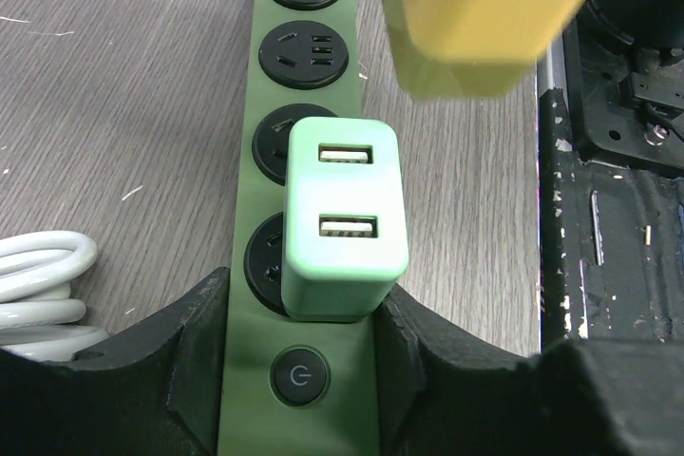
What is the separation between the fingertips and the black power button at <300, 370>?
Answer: 1.7 inches
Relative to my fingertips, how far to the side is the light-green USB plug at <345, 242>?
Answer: 0.4 inches right
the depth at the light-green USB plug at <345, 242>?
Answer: 3.3 inches
